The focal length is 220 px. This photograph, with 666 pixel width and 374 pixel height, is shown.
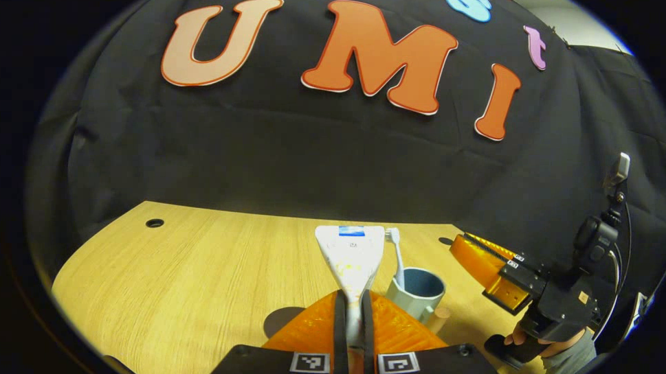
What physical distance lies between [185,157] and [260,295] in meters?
0.499

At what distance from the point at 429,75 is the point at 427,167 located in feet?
1.147

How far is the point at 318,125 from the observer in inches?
23.08

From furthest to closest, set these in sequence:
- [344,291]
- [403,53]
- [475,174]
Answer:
[475,174]
[403,53]
[344,291]

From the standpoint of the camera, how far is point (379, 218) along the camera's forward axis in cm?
75.8

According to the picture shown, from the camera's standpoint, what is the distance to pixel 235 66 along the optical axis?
0.465 meters

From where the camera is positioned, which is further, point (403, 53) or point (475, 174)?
point (475, 174)

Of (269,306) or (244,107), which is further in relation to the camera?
(244,107)

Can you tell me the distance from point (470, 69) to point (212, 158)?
857 millimetres

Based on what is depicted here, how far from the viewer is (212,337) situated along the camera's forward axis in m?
0.203

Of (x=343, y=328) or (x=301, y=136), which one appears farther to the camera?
(x=301, y=136)

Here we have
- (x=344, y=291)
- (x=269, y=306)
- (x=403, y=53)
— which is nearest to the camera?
(x=344, y=291)

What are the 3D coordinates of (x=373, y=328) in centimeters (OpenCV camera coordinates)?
(1.7, 7.2, 7.9)

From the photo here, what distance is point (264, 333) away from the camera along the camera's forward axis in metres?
0.242

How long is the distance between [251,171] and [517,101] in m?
0.963

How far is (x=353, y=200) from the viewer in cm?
70.4

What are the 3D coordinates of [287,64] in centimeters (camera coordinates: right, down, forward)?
(-12.9, -37.0, 49.5)

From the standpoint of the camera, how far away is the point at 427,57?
0.518 m

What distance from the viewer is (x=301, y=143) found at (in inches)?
23.67

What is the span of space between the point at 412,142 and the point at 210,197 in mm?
663

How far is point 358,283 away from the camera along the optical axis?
11.5cm

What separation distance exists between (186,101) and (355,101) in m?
0.493

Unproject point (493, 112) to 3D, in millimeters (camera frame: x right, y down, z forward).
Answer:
(532, -299, 558)
